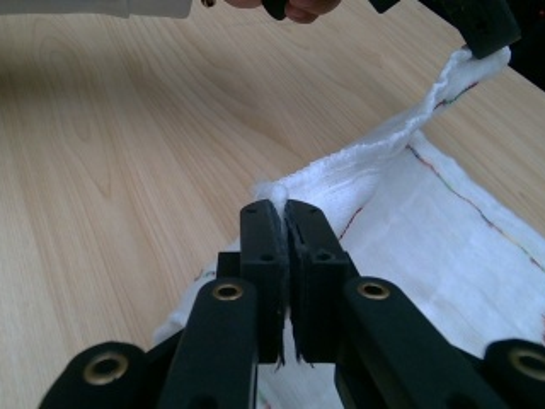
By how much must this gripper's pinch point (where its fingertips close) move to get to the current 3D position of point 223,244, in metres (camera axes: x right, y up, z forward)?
(-0.029, -0.016, 0.098)

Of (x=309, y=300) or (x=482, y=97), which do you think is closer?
(x=309, y=300)

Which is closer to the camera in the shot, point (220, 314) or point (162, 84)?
point (220, 314)

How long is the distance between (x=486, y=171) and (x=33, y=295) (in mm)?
332

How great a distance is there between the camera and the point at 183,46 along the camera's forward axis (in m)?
0.321

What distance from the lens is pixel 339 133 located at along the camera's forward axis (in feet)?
0.979

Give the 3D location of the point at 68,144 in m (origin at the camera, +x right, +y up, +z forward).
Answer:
(-0.130, 0.039, 0.227)

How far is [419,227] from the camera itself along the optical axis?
0.254 meters

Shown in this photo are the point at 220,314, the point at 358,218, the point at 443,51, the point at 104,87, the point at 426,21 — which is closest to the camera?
the point at 220,314

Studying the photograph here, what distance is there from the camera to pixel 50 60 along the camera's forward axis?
10.61 inches

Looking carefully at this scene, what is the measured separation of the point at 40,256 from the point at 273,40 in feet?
0.951

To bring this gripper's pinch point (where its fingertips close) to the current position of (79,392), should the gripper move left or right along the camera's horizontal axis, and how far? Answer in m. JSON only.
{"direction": "left", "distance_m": 0.028}

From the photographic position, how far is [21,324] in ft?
0.523

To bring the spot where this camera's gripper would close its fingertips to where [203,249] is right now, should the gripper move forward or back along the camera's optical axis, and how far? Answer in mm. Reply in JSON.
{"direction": "forward", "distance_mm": 93}

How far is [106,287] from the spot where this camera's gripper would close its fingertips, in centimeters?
11.3

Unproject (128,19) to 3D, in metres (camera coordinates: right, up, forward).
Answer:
(-0.132, 0.169, 0.328)

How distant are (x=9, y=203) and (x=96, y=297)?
76 millimetres

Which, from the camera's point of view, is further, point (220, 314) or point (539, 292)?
point (539, 292)

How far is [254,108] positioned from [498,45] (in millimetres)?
162

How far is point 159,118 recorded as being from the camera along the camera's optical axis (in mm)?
261

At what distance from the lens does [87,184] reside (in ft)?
0.695

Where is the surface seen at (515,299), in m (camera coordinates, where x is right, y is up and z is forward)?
(0.151, -0.059, 0.240)

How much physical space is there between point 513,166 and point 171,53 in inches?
12.14

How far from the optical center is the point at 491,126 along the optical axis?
361 mm

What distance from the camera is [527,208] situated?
298 millimetres

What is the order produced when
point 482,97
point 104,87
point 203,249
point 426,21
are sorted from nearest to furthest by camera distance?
point 203,249, point 104,87, point 482,97, point 426,21

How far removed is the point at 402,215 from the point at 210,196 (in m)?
0.131
